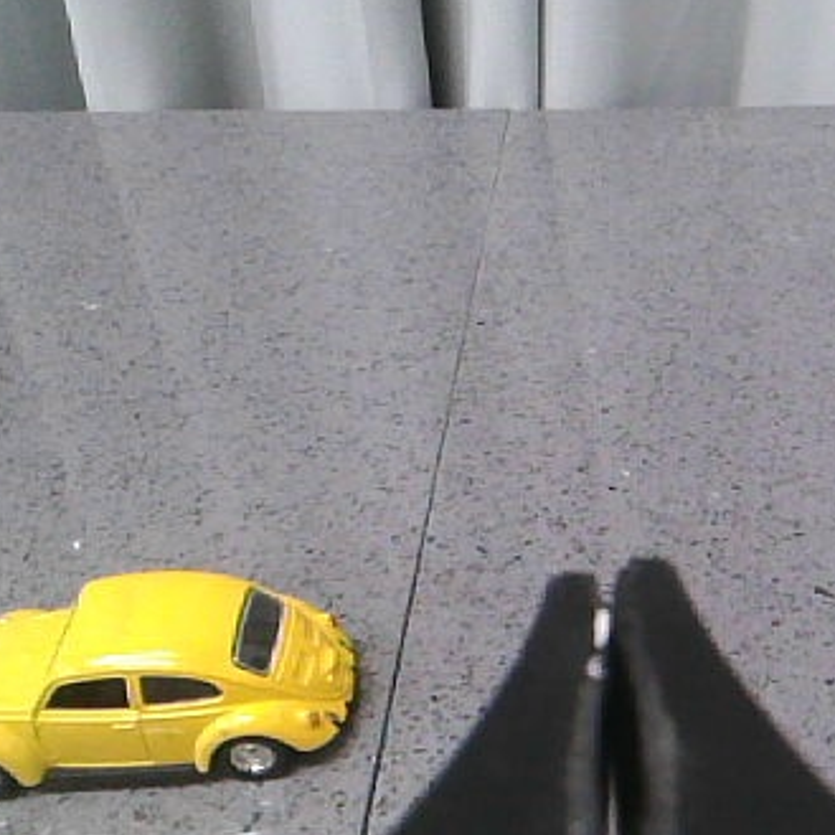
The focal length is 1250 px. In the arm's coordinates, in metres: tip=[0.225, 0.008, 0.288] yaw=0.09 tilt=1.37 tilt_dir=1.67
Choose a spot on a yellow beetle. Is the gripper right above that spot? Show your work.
Yellow beetle: pixel (199, 668)
Going straight down, the gripper lands: below the picture
Error right in the picture ≈ -0.114 m
Error up in the picture ≈ 0.135 m
Picture right, in the arm's axes = (cos(yaw), sin(yaw)) = (cos(0.09), sin(0.09)) = (0.996, 0.090)
Picture up, in the arm's axes = (-sin(yaw), cos(yaw)) = (-0.090, 0.996)
Move = error right × picture right + error up × picture up = -0.114 × (0.996, 0.090) + 0.135 × (-0.090, 0.996) = (-0.126, 0.124) m
New position = tip + move = (0.225, 0.008) + (-0.126, 0.124) = (0.099, 0.132) m
Length of the move = √((-0.126)² + 0.124²) = 0.177 m
Lined up (within 0.02 m)? 0.177 ≥ 0.02, so no
